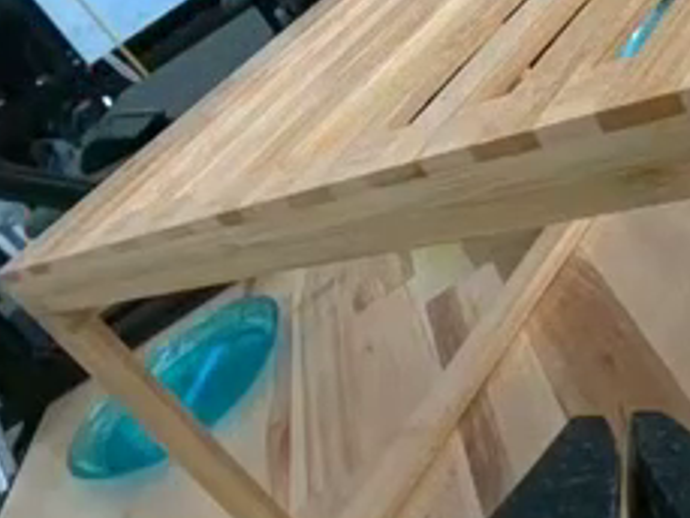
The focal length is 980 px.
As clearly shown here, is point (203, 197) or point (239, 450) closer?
point (203, 197)

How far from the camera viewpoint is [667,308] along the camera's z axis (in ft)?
1.31

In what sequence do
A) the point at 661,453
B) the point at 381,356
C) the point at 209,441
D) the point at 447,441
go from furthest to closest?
the point at 381,356 > the point at 447,441 > the point at 209,441 > the point at 661,453

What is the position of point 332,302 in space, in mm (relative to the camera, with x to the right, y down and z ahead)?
(-5, 28, 641)

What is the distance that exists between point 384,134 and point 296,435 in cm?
33.7

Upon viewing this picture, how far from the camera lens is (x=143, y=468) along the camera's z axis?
60.4 cm

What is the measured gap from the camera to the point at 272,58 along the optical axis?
1.268 feet

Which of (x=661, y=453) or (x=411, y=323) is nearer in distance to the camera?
(x=661, y=453)

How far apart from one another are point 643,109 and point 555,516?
0.08m

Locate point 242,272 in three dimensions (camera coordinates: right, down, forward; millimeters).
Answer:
(-23, 3, 239)

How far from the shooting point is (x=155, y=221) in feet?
0.86

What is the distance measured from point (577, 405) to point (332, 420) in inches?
6.19

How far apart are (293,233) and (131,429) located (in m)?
0.45

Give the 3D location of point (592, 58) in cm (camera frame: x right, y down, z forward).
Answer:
(4.3, -3.5, 16.7)

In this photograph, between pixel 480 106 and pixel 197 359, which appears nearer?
pixel 480 106

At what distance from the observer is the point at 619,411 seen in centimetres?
36.4

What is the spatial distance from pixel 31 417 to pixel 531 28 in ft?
2.29

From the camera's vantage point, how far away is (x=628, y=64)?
0.497ft

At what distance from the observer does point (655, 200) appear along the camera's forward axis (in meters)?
0.15

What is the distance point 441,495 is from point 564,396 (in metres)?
0.06

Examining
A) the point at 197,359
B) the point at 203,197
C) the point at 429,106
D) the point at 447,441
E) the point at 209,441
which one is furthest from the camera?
the point at 197,359

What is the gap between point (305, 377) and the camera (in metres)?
0.57

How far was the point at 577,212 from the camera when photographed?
159 mm
